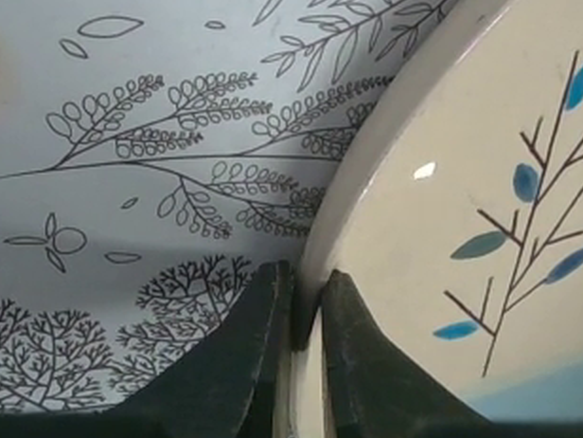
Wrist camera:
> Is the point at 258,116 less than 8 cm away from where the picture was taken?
no
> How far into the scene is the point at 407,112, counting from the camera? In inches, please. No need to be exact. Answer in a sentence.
In camera coordinates, the point at 407,112 has a depth of 5 in.
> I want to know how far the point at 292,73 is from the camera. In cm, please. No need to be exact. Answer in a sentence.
Measured from the camera, the point at 292,73 is 13 cm away.
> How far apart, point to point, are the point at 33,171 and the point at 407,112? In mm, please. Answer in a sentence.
In the real scene, the point at 33,171 and the point at 407,112 are separated by 63 mm, point to point.
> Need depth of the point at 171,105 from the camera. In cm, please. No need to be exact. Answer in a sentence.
The estimated depth of the point at 171,105 from the camera is 12 cm.
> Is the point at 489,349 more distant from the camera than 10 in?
no
